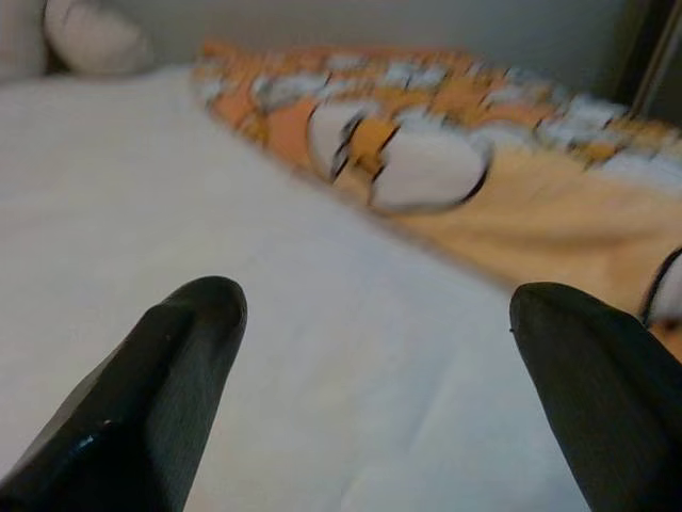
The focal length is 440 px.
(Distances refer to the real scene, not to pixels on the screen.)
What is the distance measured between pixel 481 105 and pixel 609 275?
0.53 metres

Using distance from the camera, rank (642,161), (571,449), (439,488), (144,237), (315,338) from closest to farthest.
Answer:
(571,449) → (439,488) → (315,338) → (144,237) → (642,161)

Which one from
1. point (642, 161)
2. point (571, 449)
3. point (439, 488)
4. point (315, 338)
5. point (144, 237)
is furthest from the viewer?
point (642, 161)

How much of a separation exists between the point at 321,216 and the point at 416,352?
8.30 inches

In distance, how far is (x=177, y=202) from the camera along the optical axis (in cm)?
50.4

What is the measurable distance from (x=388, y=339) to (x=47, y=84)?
3.239 feet

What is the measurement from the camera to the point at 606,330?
0.242 ft

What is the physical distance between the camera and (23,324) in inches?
13.30

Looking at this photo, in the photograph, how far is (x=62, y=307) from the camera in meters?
0.35

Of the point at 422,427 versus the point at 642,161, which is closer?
the point at 422,427

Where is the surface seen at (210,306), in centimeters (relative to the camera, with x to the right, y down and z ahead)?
(-2.6, 0.9, 8.4)

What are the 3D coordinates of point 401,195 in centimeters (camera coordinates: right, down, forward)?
(5.9, -6.3, 44.1)

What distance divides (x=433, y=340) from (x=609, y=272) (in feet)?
0.49

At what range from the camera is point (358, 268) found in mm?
398

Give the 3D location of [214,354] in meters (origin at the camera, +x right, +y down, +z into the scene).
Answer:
(-0.025, 0.019, 0.084)

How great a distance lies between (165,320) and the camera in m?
0.07

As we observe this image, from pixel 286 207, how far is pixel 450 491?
335mm

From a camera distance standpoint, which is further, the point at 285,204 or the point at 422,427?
the point at 285,204

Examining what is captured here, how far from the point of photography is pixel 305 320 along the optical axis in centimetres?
34.3

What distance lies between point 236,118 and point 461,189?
0.44 meters

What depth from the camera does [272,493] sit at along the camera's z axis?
9.65 inches

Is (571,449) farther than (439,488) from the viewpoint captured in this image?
No

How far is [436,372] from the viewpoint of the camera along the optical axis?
0.30 m
